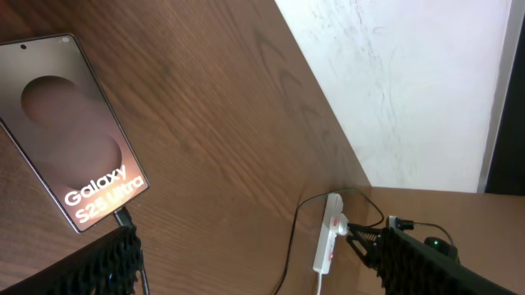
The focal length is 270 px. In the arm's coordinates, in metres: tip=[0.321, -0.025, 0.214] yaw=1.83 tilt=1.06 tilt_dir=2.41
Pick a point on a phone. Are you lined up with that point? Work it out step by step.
Phone: pixel (61, 124)
Where the gripper would land if lowered vertically: (39, 191)
Offset right in the image ≈ 0.010 m
Offset up in the image ≈ 0.057 m
Image right, in the arm's axes = (cos(yaw), sin(yaw)) = (cos(1.83), sin(1.83)) = (-0.256, 0.967)
Image up, in the arm's axes = (-sin(yaw), cos(yaw)) = (-0.967, -0.256)
Move = offset right * image right + offset up * image up = 0.010 * (-0.256, 0.967) + 0.057 * (-0.967, -0.256) = (-0.058, -0.005) m
Target = tip + move = (0.321, -0.025) + (-0.058, -0.005) = (0.263, -0.030) m
Length of the move = sqrt((-0.058)^2 + (-0.005)^2) = 0.058 m
Lined up (within 0.02 m)? 0.058 >= 0.02, so no
